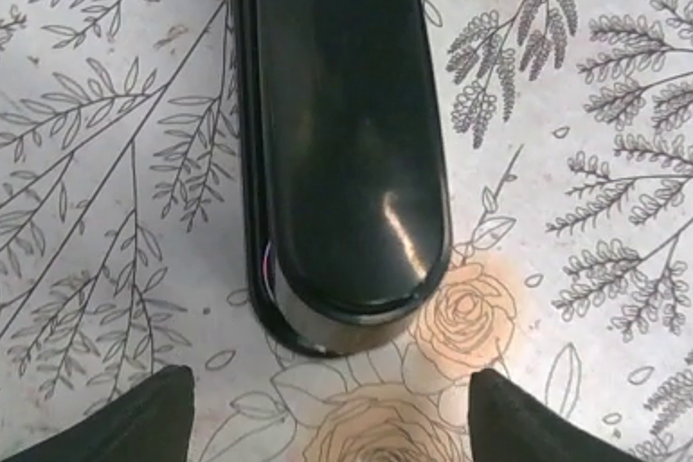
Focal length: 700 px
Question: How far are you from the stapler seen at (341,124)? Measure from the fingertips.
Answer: 6.3cm

